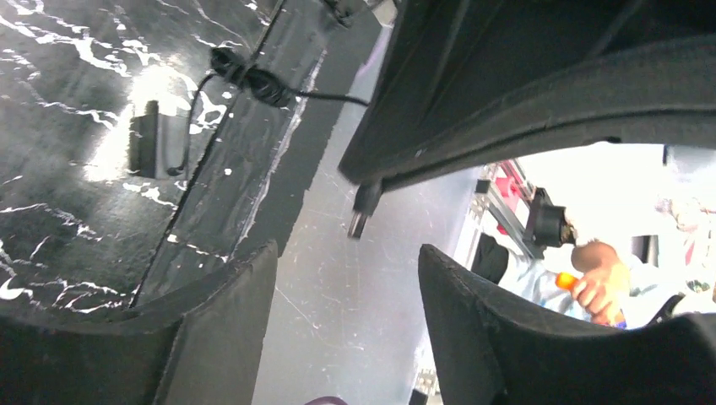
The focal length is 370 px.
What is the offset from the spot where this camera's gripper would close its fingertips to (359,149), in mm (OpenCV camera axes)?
(5, -38, -17)

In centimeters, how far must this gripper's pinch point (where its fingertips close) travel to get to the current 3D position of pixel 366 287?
37.4

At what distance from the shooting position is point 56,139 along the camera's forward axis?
24.7 cm

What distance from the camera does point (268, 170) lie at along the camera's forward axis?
0.374 m

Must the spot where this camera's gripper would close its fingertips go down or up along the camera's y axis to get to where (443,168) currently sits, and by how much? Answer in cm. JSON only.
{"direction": "up", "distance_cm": 3.0}

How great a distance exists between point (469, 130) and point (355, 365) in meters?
0.478

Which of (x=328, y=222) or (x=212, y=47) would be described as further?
(x=328, y=222)

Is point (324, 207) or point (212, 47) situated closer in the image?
point (212, 47)

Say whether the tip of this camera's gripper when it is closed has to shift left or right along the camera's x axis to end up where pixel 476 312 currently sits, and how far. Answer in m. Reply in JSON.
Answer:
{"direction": "right", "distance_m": 0.030}

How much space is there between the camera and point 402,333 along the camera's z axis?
591 millimetres

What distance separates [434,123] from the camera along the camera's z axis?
11.1 centimetres

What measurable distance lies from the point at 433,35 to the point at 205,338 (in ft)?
0.352

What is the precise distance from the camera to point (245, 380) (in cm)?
10.8

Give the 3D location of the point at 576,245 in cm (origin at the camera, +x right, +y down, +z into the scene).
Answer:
(57.8, 10.3, 93.0)

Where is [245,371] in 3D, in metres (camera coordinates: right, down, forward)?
(-0.032, 0.049, 0.108)

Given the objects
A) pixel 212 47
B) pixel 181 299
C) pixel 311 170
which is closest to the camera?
pixel 181 299

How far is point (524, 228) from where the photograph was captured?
0.912m

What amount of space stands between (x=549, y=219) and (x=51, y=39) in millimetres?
964

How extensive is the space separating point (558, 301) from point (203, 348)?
104.2 centimetres

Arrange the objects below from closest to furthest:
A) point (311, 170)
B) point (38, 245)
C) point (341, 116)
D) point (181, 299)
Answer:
point (181, 299), point (38, 245), point (311, 170), point (341, 116)

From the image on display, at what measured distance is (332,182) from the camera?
440 millimetres

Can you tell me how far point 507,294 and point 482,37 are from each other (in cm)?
7.1

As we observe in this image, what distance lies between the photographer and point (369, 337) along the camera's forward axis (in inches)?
20.74

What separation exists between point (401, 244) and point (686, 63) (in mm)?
502

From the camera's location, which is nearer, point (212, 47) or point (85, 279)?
point (85, 279)

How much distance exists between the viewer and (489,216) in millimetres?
852

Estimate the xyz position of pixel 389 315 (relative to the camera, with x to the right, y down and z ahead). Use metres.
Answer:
(0.058, 0.168, 0.558)
